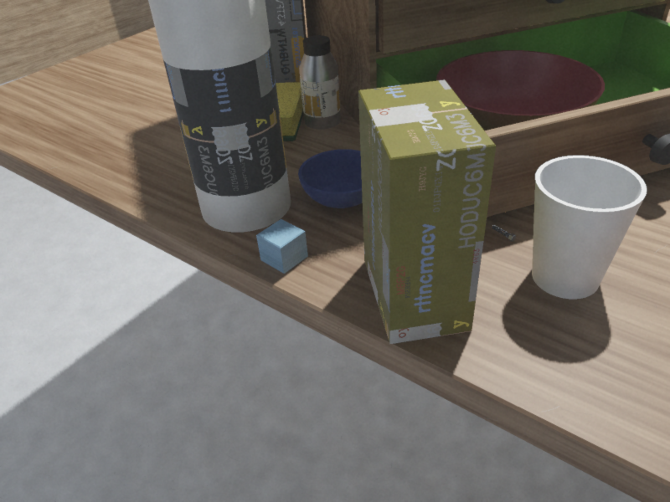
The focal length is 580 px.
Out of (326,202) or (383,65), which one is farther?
(383,65)

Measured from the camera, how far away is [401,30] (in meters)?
0.581

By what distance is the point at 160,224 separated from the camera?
1.815 ft

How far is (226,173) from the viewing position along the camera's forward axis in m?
0.496

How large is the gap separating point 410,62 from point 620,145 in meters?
0.256

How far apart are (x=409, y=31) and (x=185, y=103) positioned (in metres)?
0.253

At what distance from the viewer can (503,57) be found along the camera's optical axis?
2.219 ft

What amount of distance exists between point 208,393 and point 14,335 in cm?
59.3

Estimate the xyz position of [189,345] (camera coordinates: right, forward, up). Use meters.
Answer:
(-0.367, 1.459, -0.240)

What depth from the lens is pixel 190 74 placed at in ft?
1.455

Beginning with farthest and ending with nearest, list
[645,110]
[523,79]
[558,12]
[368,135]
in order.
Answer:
[523,79] > [558,12] > [645,110] > [368,135]

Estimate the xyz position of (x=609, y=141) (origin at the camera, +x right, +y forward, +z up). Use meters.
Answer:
(0.243, 0.513, 0.097)

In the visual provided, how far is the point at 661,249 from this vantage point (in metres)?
0.482

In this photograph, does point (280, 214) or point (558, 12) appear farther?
point (558, 12)

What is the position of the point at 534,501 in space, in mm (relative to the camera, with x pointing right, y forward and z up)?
(379, 1097, -477)

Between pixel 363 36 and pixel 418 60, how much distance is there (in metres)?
0.095

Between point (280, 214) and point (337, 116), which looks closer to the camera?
point (280, 214)

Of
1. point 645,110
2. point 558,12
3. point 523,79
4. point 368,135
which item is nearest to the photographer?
point 368,135

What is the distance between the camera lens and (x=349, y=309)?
17.66 inches

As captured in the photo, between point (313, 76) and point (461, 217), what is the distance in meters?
0.354

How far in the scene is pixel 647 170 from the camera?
553 millimetres

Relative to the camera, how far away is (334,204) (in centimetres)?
53.4

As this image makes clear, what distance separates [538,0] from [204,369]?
1.096 metres
